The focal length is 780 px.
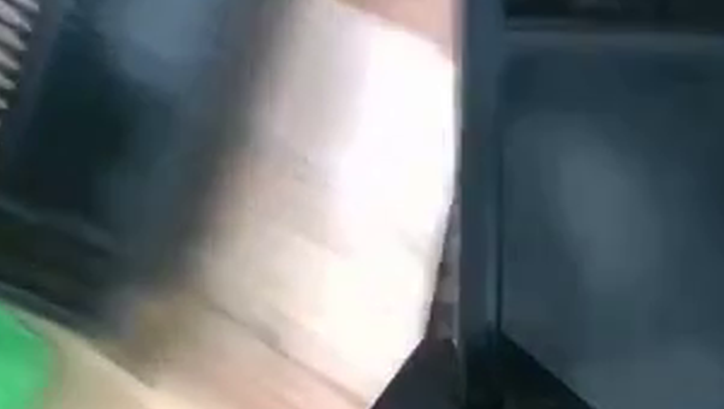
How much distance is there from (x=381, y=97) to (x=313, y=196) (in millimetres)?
37

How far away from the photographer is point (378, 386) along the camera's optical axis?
22.9 cm

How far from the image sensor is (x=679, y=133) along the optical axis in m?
0.193

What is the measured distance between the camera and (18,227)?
0.262 m

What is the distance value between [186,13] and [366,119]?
0.242 feet

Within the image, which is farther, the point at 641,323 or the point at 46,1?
the point at 46,1

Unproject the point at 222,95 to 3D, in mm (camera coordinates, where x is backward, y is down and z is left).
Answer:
(-256, -35, 45)

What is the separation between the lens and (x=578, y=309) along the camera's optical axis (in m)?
0.189

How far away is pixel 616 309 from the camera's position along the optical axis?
0.190 metres

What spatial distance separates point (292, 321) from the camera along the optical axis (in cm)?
23.9

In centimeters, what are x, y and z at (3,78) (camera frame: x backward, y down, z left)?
(-27.6, -4.4, 12.6)

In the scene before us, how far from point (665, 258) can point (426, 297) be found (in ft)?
0.227

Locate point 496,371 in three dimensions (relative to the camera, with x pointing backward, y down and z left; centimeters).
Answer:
(-8.8, 1.9, -1.5)

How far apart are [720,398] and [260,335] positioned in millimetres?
130

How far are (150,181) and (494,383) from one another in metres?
0.192

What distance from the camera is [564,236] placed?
0.625 ft

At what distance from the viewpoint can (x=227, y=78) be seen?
0.842 ft

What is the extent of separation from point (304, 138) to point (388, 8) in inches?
1.91

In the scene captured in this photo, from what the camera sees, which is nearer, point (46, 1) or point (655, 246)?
point (655, 246)

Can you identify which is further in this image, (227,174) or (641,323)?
(227,174)

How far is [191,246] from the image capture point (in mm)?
251
